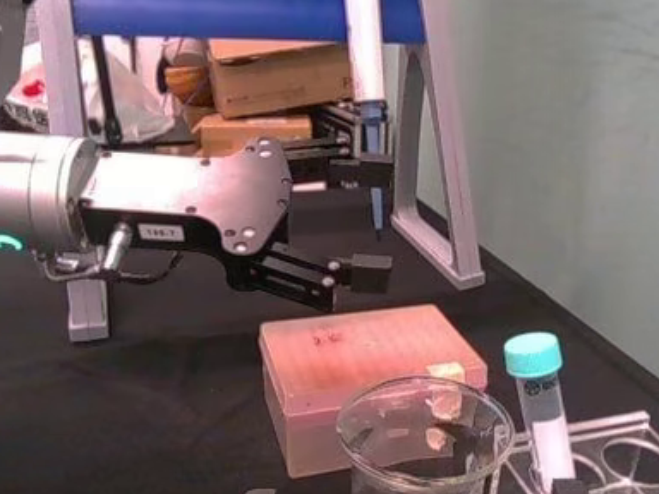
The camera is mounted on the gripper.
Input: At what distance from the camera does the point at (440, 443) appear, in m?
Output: 0.175
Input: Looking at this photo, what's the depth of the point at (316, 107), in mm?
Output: 1880
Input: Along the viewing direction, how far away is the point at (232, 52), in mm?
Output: 1715
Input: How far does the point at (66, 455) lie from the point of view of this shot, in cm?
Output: 38.2
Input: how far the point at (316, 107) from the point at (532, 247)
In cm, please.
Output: 86.8
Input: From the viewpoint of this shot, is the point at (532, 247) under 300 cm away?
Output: yes
